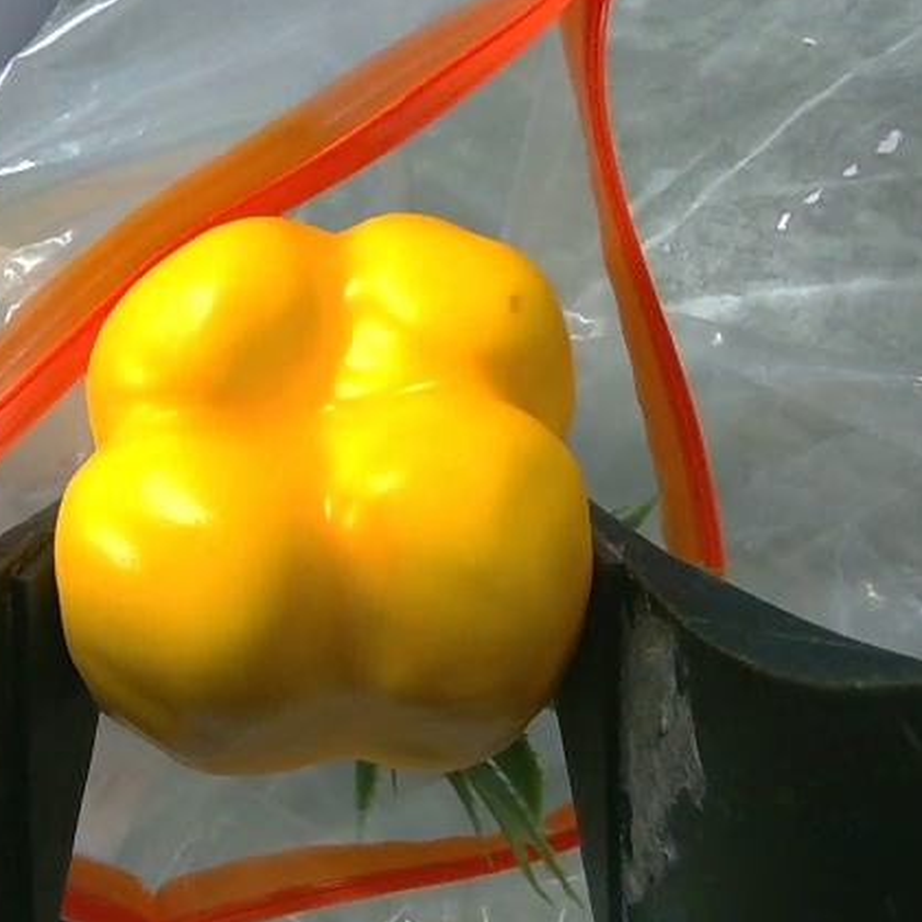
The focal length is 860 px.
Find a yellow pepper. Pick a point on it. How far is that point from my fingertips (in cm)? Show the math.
Where the fingertips would meet: at (351, 492), depth ≈ 14.9 cm
Yellow pepper: at (325, 526), depth ≈ 9.8 cm
Forward = object depth - fingertip depth = 9.8 - 14.9 = -5.1 cm
Right of the fingertips ≈ -0.2 cm
Down from the fingertips ≈ -0.2 cm
Total distance = √(forward² + right² + down²) = √((-5.1)² + (-0.2)² + (-0.2)²) = 5.1 cm
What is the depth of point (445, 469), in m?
0.10
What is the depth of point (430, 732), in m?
0.10
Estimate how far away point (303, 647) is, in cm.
9.5
